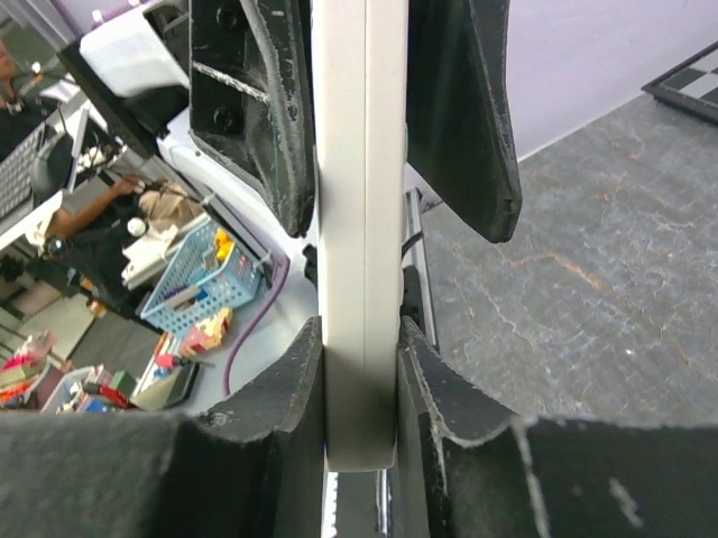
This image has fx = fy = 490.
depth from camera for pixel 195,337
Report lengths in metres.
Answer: 0.821 metres, roughly.
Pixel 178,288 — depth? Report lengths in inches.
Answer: Pixel 178,288 sits about 37.1 inches away.
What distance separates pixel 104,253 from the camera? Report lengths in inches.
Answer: Its depth is about 56.4 inches.
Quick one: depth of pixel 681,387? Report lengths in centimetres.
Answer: It's about 33.5 centimetres away.
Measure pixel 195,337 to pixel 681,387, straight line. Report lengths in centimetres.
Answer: Approximately 70.0 centimetres.
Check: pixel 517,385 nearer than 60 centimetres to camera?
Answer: Yes
